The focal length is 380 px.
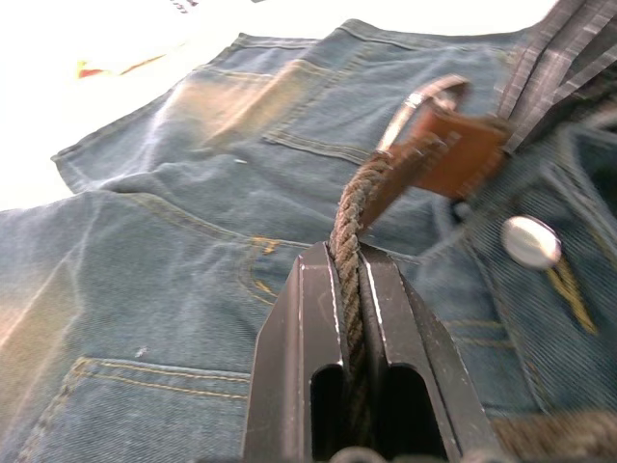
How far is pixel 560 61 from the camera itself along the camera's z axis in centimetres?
12.0

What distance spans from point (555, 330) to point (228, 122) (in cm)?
27.5

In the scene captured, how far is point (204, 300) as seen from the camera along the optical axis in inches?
7.43

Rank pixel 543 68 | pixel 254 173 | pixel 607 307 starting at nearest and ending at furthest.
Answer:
pixel 607 307
pixel 543 68
pixel 254 173

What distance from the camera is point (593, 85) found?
11.1 cm

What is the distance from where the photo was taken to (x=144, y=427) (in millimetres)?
156

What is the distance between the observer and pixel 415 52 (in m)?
0.315

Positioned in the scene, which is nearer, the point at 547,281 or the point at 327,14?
the point at 547,281

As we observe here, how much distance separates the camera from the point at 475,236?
0.455ft

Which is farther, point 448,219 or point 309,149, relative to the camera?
point 309,149

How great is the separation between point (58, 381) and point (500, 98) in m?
0.232

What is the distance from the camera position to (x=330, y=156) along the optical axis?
0.247 m

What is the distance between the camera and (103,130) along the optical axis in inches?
15.07

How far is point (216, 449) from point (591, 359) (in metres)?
0.128

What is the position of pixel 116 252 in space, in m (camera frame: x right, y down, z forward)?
(-0.114, 0.014, 0.228)

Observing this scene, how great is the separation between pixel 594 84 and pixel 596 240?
48mm

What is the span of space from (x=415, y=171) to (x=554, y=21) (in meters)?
0.074

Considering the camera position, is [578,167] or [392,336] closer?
[392,336]

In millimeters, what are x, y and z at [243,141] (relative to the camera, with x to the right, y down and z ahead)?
(-48, -67, 290)

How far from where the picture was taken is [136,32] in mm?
558

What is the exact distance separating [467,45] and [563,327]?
25.9cm

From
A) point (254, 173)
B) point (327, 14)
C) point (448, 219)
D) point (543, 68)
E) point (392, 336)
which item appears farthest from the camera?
point (327, 14)

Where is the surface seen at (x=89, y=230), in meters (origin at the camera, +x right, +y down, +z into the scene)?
(-0.140, 0.001, 0.244)
